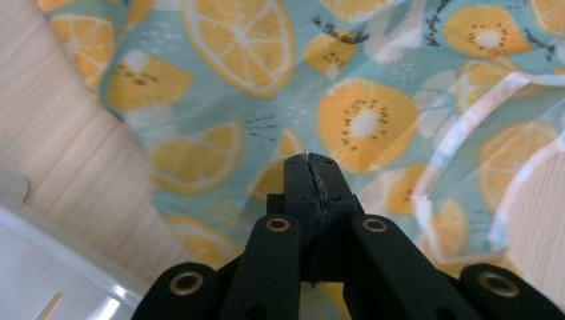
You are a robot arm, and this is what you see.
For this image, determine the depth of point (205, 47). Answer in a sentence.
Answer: Seen from the camera, point (205, 47) lies at a depth of 0.141 m.
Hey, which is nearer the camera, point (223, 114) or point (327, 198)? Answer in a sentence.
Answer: Of point (223, 114) and point (327, 198), the shallower in depth is point (327, 198).
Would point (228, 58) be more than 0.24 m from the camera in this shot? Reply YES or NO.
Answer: NO
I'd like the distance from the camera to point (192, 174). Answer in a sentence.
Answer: The z-distance from the camera to point (192, 174) is 0.135 m.
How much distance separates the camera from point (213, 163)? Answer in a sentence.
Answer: Point (213, 163) is at a depth of 0.135 m.
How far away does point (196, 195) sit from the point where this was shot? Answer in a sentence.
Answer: The estimated depth of point (196, 195) from the camera is 0.134 m.
